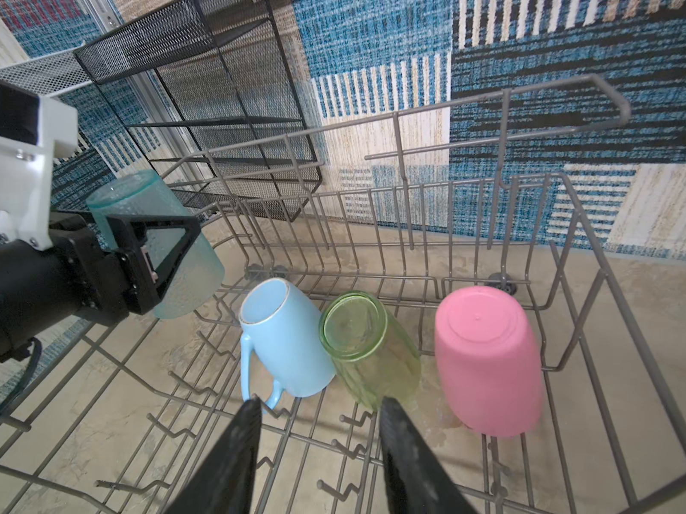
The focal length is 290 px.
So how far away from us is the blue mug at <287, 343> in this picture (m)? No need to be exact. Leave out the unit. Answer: 0.27
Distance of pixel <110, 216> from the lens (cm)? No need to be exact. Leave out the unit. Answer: 19
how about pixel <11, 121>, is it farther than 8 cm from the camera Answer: Yes
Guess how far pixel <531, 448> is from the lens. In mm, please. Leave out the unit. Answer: 282
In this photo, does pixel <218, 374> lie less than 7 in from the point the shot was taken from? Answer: No
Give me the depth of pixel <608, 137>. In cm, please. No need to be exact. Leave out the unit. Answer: 37
